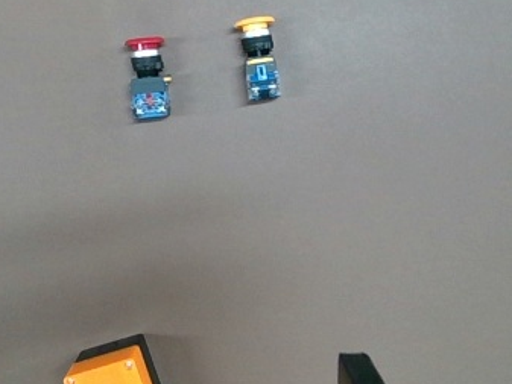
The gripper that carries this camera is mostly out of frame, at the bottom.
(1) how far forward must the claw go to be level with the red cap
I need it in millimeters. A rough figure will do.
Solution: 415
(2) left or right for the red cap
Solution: left
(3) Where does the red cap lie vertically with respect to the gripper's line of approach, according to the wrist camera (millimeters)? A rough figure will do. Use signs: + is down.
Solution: -117
